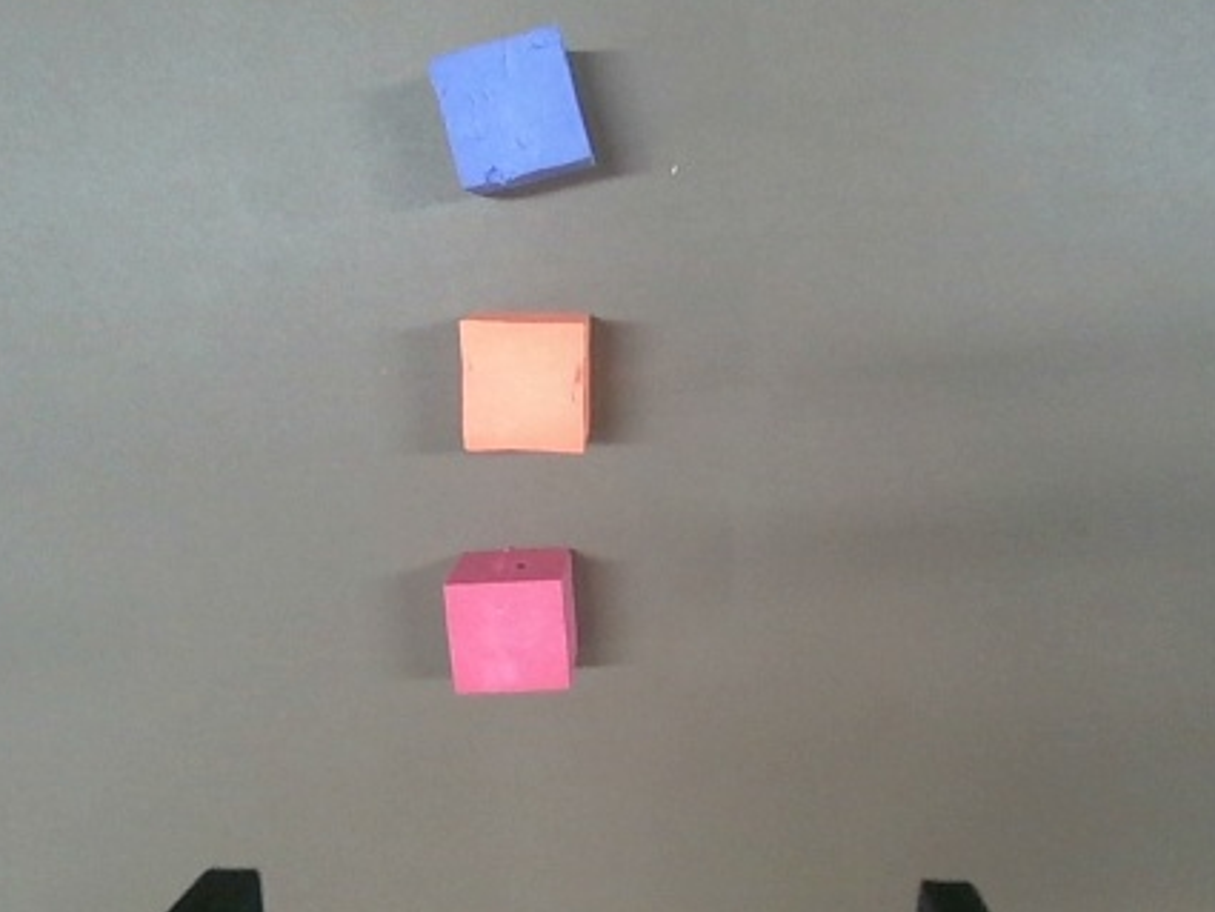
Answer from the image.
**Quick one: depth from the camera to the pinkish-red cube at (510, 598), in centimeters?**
approximately 55.7 centimeters

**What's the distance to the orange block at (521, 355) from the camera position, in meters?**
approximately 0.533 meters

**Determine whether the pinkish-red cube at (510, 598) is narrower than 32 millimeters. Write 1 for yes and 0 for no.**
0

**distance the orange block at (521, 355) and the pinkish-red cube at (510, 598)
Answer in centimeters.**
approximately 12.1 centimeters

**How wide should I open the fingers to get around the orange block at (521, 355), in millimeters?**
approximately 59 millimeters

